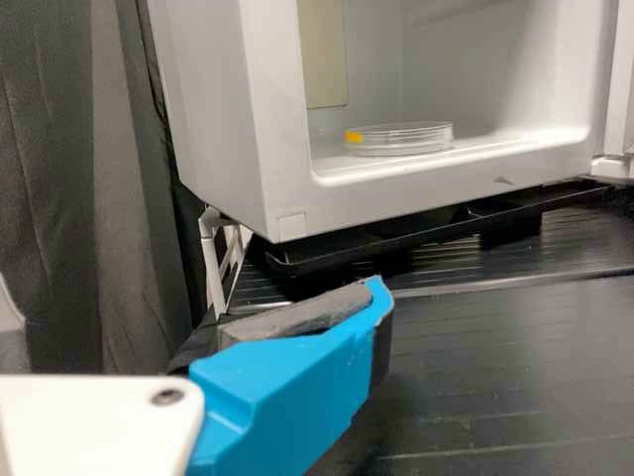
Measured from the camera, the farther of the incubator at <238, 119> and the dish at <400, 136> is the dish.
Ranking pixel <515, 162> and pixel <108, 158> by depth, the farther comes out as pixel <108, 158>.
Between the incubator at <238, 119> and pixel <574, 68>, the distance is 30.2 centimeters.
